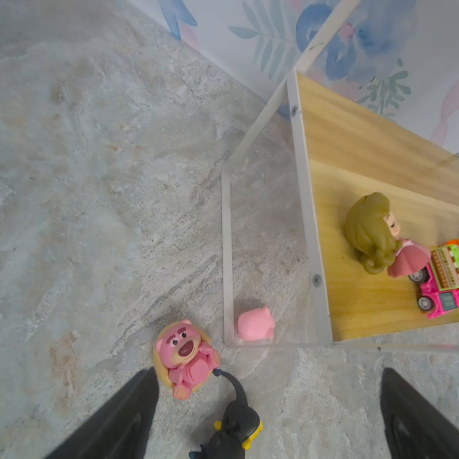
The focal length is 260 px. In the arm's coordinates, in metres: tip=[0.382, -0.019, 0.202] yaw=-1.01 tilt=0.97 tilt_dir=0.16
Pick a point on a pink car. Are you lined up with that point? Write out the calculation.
Pink car: at (447, 300)
Going straight down, the gripper lands at: (173, 365)
Error right in the image ~ 0.169 m
Error up in the image ~ 0.043 m
Image right, in the arm's axes = (cos(yaw), sin(yaw)) = (cos(-1.01), sin(-1.01)) = (0.532, -0.847)
Image up, in the arm's axes = (-sin(yaw), cos(yaw)) = (0.847, 0.532)
Move = error right * image right + error up * image up = 0.169 * (0.532, -0.847) + 0.043 * (0.847, 0.532) = (0.126, -0.120) m
Target = tip + move = (0.382, -0.019) + (0.126, -0.120) = (0.508, -0.139) m
Distance to move = sqrt(0.126**2 + (-0.120)**2) = 0.174 m
Lined up (within 0.02 m)? 0.174 >= 0.02, so no
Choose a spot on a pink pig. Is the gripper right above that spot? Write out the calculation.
Pink pig: at (256, 322)
Going straight down, the gripper lands at: (173, 365)
Error right in the image ~ 0.084 m
Error up in the image ~ 0.037 m
Image right, in the arm's axes = (cos(yaw), sin(yaw)) = (cos(-1.01), sin(-1.01)) = (0.532, -0.847)
Image up, in the arm's axes = (-sin(yaw), cos(yaw)) = (0.847, 0.532)
Move = error right * image right + error up * image up = 0.084 * (0.532, -0.847) + 0.037 * (0.847, 0.532) = (0.076, -0.051) m
Target = tip + move = (0.382, -0.019) + (0.076, -0.051) = (0.458, -0.070) m
Distance to move = sqrt(0.076**2 + (-0.051)**2) = 0.092 m
Lined up (within 0.02 m)? 0.092 >= 0.02, so no
